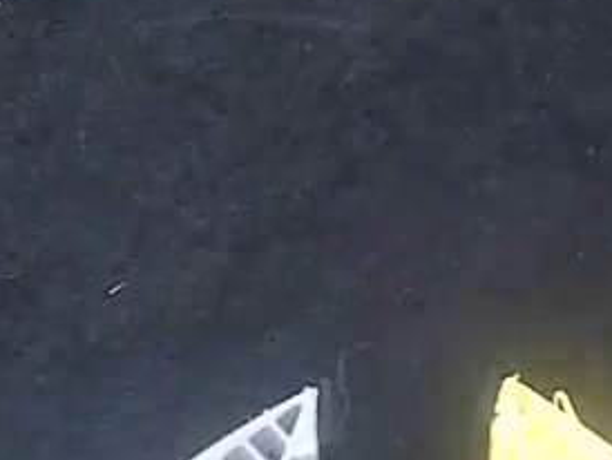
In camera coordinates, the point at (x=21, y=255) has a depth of 18.4 cm.
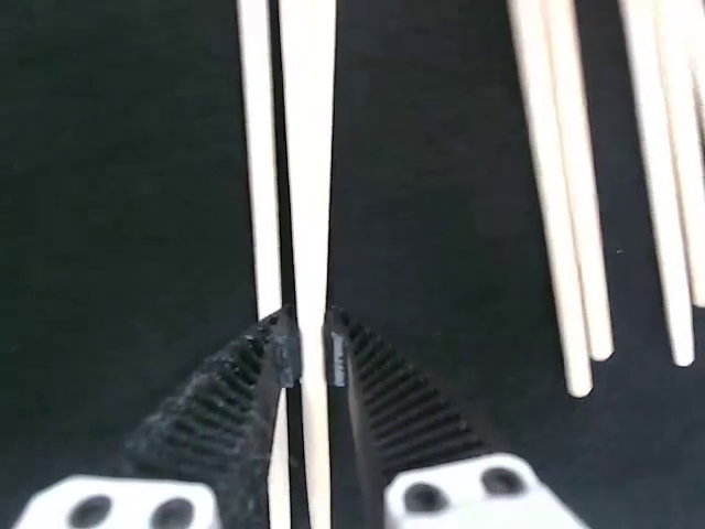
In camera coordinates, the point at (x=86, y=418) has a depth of 12.2 cm.
